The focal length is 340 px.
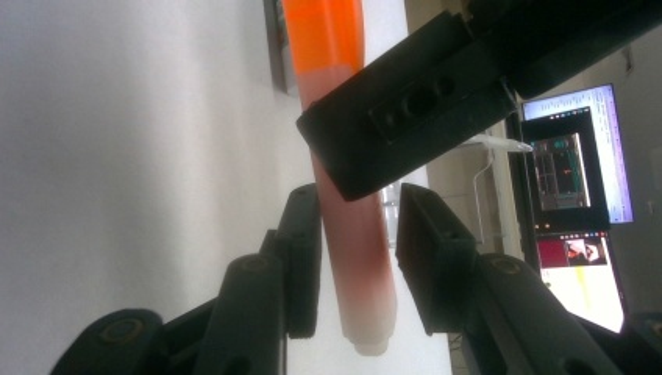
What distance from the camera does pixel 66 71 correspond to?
106 mm

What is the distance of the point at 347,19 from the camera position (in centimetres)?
7.8

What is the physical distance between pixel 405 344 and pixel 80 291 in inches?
11.90

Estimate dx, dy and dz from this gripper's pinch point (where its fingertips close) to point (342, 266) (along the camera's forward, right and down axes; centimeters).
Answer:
(-2.0, -0.6, 1.5)

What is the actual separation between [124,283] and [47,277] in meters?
0.022

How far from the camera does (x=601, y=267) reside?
1.497 meters

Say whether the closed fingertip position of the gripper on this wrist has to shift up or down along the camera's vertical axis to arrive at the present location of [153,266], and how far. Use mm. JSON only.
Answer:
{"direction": "down", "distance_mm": 22}

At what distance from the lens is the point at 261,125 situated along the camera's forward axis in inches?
7.34

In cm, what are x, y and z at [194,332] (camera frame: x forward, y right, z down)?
(6.2, -2.5, 2.7)

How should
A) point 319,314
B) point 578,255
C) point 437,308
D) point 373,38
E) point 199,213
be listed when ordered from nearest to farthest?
point 437,308, point 199,213, point 319,314, point 373,38, point 578,255

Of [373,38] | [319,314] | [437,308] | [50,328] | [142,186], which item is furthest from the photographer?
[373,38]

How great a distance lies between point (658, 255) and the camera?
2127 mm

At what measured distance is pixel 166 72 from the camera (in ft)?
0.453

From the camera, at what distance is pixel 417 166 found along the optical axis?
7.0cm

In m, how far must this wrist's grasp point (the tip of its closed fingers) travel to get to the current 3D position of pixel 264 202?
0.081

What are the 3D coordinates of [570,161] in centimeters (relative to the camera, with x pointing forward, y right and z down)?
(162.1, 115.5, -12.4)

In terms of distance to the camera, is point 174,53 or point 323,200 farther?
point 174,53

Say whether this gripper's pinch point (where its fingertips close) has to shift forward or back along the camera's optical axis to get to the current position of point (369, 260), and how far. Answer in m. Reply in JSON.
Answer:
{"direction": "back", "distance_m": 0.020}

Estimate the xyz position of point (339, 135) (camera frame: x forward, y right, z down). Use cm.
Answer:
(7.2, 0.2, -1.1)

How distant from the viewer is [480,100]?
2.43 inches

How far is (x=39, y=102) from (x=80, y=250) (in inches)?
1.80

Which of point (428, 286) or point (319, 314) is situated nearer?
point (428, 286)

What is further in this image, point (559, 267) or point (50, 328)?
point (559, 267)

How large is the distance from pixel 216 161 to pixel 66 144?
0.059m

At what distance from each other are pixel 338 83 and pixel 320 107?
12mm

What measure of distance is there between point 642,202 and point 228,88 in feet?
9.446

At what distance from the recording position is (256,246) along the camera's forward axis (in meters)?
0.171
